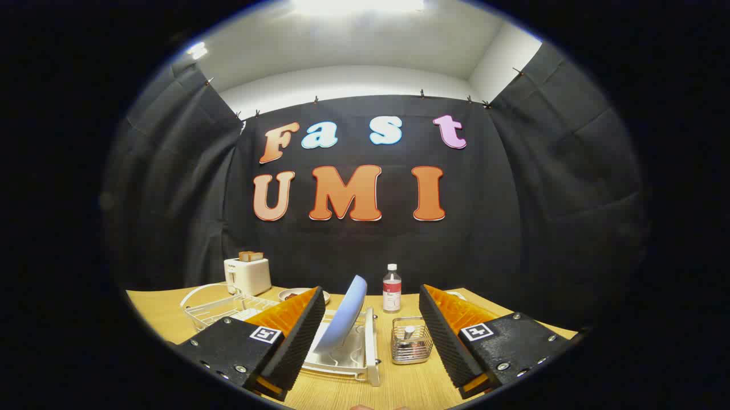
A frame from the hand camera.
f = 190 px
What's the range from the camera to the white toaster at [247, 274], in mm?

518 mm

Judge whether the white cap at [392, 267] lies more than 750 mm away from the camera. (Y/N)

N

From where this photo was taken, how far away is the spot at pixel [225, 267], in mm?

493 mm

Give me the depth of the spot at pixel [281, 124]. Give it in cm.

100.9 cm

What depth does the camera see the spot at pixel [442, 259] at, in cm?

79.3 cm

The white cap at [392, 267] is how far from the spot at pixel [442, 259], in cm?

36.8 cm

